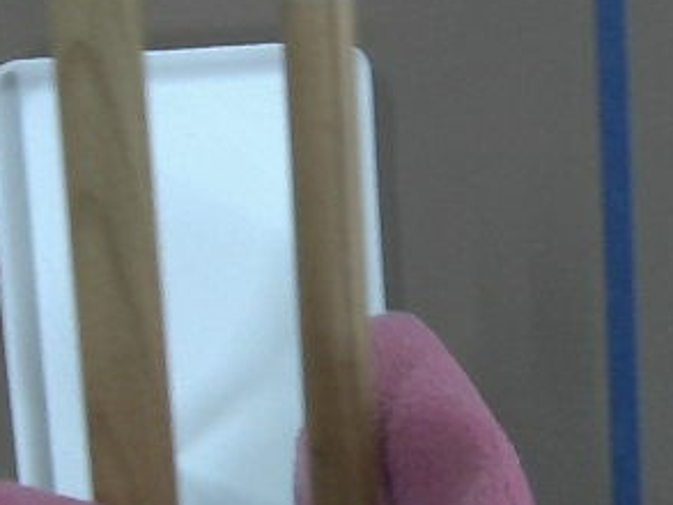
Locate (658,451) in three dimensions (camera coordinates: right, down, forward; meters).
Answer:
(0.105, 0.065, 0.345)

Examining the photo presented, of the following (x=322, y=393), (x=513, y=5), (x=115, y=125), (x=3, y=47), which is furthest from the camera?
(x=513, y=5)

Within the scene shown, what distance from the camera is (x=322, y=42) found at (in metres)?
0.208

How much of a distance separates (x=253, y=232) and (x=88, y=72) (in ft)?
0.475

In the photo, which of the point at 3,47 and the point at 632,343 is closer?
the point at 3,47

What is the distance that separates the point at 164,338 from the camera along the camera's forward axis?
186 mm

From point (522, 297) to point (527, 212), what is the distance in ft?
0.088

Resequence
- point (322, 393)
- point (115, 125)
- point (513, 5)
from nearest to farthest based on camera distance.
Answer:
point (115, 125), point (322, 393), point (513, 5)

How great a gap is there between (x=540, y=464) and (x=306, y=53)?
18.3cm

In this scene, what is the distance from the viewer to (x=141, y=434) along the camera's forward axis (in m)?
0.187

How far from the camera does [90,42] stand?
0.568 ft

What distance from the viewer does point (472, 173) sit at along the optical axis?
0.326m

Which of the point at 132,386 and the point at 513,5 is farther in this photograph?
the point at 513,5

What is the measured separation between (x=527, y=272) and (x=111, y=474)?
0.177 metres

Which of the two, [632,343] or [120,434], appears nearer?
[120,434]

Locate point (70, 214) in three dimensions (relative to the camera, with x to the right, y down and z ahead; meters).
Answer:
(-0.044, -0.006, 0.180)

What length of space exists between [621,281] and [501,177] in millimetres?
52

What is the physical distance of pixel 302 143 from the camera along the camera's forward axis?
0.211 metres

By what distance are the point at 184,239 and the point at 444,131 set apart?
84 millimetres

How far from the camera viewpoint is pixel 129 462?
188 mm

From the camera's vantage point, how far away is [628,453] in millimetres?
344

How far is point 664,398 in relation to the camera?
13.53 inches

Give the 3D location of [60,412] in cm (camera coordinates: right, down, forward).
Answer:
(-7.9, 4.6, 31.3)
